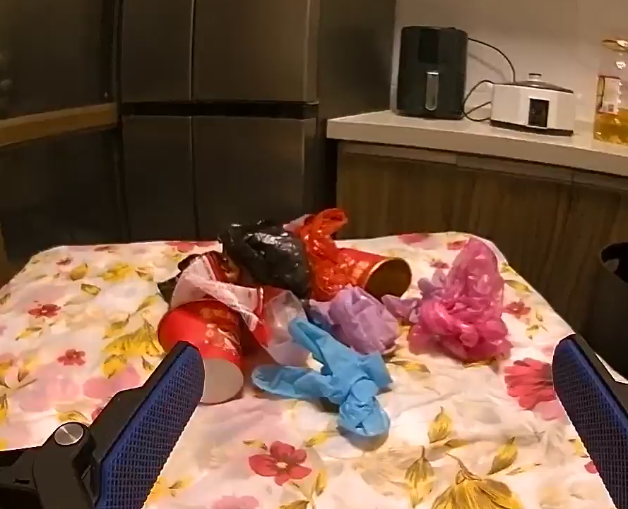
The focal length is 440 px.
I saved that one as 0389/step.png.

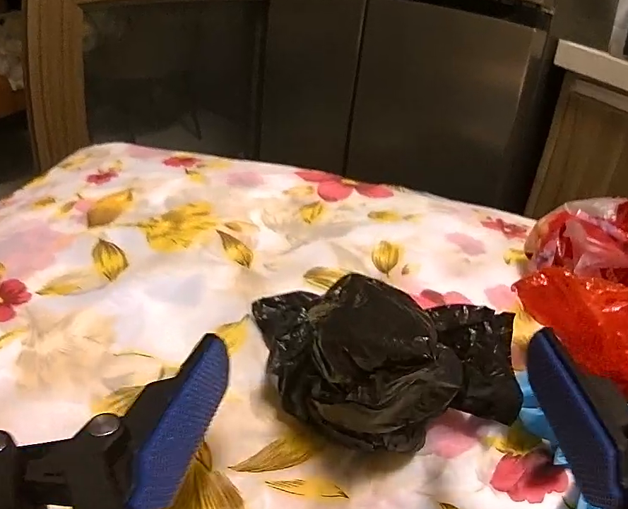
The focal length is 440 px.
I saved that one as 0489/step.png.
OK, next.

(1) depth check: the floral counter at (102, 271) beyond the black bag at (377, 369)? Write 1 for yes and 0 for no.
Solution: 1
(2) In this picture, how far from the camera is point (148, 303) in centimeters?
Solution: roughly 21.8 cm
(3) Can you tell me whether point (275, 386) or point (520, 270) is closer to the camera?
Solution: point (275, 386)
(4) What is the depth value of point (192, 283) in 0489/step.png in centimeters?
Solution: roughly 23.5 cm
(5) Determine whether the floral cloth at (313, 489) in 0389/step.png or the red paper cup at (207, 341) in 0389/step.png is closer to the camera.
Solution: the floral cloth
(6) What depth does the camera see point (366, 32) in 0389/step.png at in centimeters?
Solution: roughly 120.6 cm
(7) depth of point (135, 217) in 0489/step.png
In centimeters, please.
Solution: roughly 28.5 cm
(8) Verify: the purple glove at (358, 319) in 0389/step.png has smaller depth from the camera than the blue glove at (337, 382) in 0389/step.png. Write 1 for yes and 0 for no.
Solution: 0
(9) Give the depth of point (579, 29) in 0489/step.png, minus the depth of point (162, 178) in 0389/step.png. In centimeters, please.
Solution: -59.1 cm
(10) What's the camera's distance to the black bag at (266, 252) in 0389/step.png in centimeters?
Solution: roughly 42.5 cm
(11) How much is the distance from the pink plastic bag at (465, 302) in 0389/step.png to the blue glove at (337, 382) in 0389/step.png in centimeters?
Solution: roughly 14.6 cm
